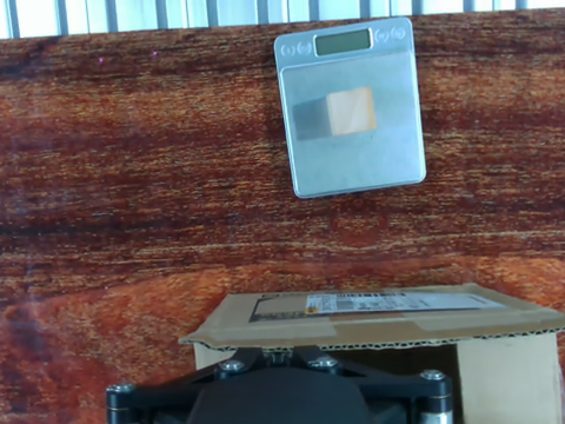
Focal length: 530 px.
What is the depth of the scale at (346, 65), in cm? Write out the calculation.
Real span ≈ 12.6 cm
Edges: (341, 26), (363, 188)
Apparent span = √((363 - 341)² + (188 - 26)²) = 163 px
Distance from the camera = focal length · real span / apparent span = 530 · 12.6 / 163 = 41.0 cm
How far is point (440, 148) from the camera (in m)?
0.432
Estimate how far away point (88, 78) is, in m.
0.432
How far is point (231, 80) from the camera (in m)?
0.429
